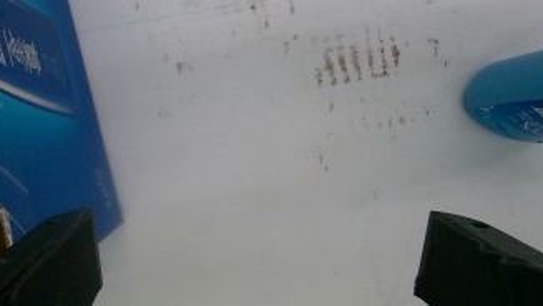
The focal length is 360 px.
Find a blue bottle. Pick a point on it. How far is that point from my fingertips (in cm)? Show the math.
Where the fingertips would meet: at (252, 223), depth ~ 11.4 cm
Blue bottle: at (517, 98), depth ~ 25.4 cm
Ahead = object depth - fingertip depth = 25.4 - 11.4 = 14.0 cm
Right of the fingertips ~ 20.0 cm
Down from the fingertips ~ -7.9 cm
Distance = sqrt(ahead**2 + right**2 + down**2) = sqrt(14.0**2 + 20.0**2 + (-7.9)**2) = 25.7 cm
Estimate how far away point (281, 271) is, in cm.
33.7
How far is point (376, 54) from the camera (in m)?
0.301
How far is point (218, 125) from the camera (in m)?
0.311
